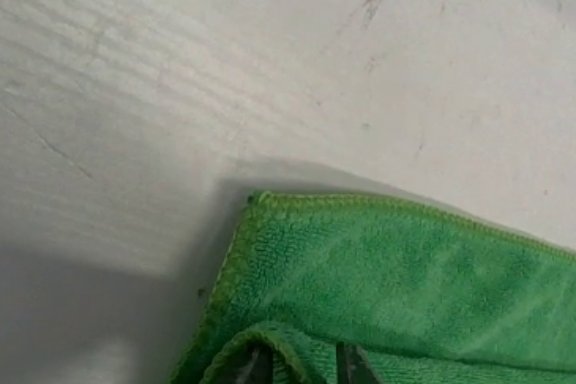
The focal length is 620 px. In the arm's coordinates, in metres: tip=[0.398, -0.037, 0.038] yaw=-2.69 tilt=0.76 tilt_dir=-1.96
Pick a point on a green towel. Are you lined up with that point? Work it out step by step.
Green towel: pixel (556, 362)
Going straight down, the gripper lands at: (257, 312)
Gap right in the image: about 0.154 m
Gap up in the image: about -0.072 m
Image right, in the arm's axes = (cos(yaw), sin(yaw)) = (cos(-2.69), sin(-2.69)) = (-0.900, -0.436)
Image up, in the arm's axes = (-sin(yaw), cos(yaw)) = (0.436, -0.900)
Move = gap right * image right + gap up * image up = 0.154 * (-0.900, -0.436) + (-0.072) * (0.436, -0.900) = (-0.170, -0.002) m
New position = tip + move = (0.398, -0.037) + (-0.170, -0.002) = (0.228, -0.039) m
Distance to move = sqrt((-0.170)^2 + (-0.002)^2) = 0.170 m
Lined up (within 0.02 m)? 0.170 >= 0.02, so no
